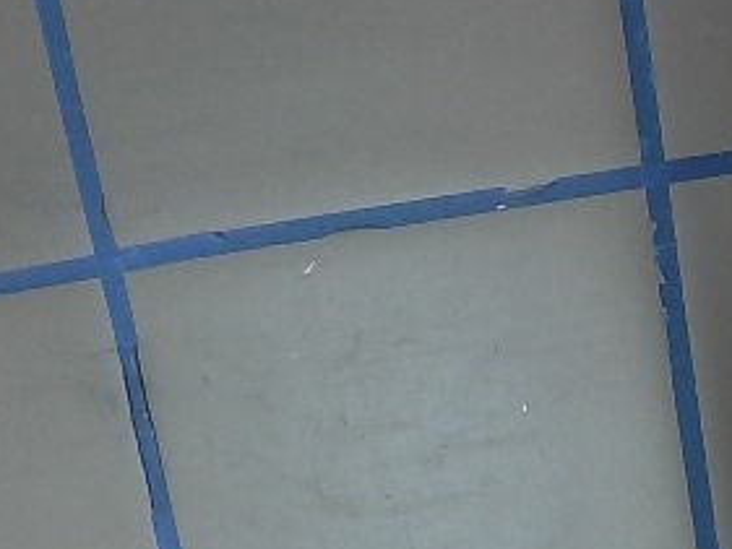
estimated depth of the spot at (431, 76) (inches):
20.5
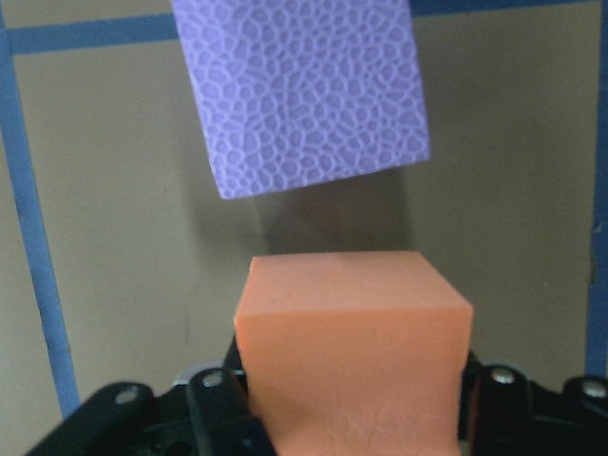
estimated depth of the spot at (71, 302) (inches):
7.7
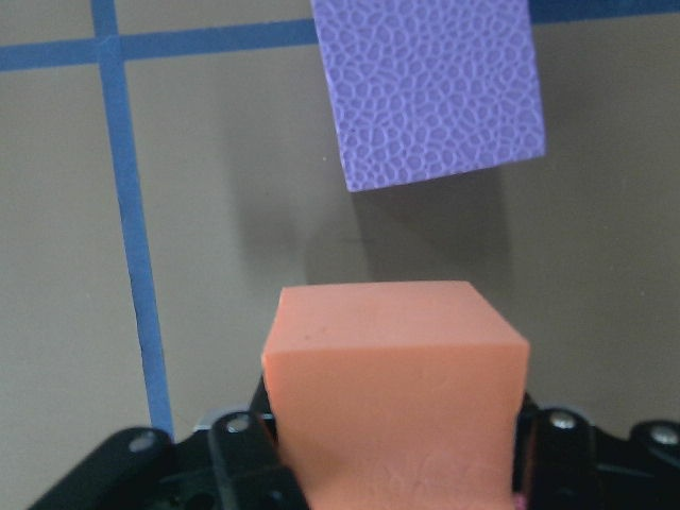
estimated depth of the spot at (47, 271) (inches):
8.6
